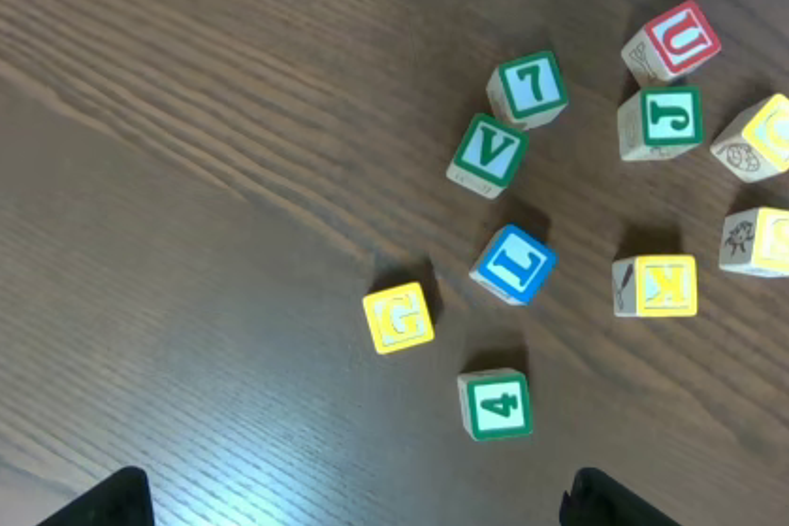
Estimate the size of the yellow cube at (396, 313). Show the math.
Real span: about 3.1 cm
Edges: (389, 288), (407, 348)
Span in the image = sqrt((407 - 389)^2 + (348 - 288)^2) = 63 px
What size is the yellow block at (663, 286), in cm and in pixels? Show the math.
Real span: about 2.9 cm
Edges: (638, 287), (696, 285)
Span in the image = sqrt((696 - 638)^2 + (287 - 285)^2) = 58 px
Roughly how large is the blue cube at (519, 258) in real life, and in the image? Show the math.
Real span: about 3.4 cm
Edges: (495, 295), (533, 238)
Span in the image = sqrt((533 - 495)^2 + (295 - 238)^2) = 69 px
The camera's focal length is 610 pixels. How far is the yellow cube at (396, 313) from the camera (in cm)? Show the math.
Depth = focal length * real span / span in the image = 610 * 3.1 / 63 = 30.0 cm
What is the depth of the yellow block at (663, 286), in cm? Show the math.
Depth = focal length * real span / span in the image = 610 * 2.9 / 58 = 30.5 cm
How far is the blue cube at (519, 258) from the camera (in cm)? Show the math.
Depth = focal length * real span / span in the image = 610 * 3.4 / 69 = 30.1 cm
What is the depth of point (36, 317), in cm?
34.4
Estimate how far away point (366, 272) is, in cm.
33.9
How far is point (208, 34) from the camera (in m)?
0.347
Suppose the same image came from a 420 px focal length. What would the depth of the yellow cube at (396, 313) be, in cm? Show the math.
Depth = focal length * real span / span in the image = 420 * 3.1 / 63 = 20.7 cm
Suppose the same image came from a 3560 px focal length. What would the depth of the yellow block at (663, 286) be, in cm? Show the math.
Depth = focal length * real span / span in the image = 3560 * 2.9 / 58 = 178.0 cm
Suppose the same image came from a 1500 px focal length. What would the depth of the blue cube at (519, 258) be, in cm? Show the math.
Depth = focal length * real span / span in the image = 1500 * 3.4 / 69 = 73.9 cm
